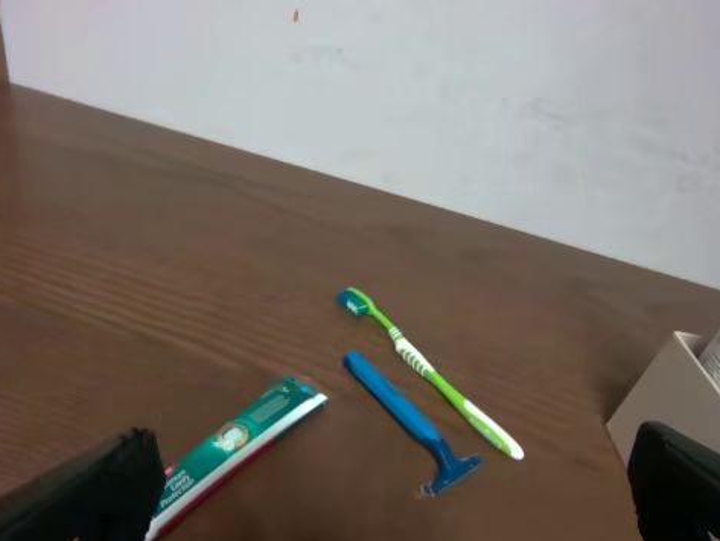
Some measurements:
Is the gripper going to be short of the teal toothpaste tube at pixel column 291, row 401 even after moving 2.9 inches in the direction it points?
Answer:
Yes.
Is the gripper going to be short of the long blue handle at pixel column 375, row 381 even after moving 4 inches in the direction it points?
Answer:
Yes.
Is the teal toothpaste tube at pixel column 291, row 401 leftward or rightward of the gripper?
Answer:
Left for the teal toothpaste tube at pixel column 291, row 401.
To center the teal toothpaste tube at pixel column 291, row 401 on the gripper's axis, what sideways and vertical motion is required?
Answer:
It's 2.2 inches to the left and 4.9 inches down.
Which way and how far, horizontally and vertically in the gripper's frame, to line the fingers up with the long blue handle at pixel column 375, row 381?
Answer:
The alignment correction needed for the long blue handle at pixel column 375, row 381 in gripper coordinates is 0.2 inches to the left and 5.3 inches down.
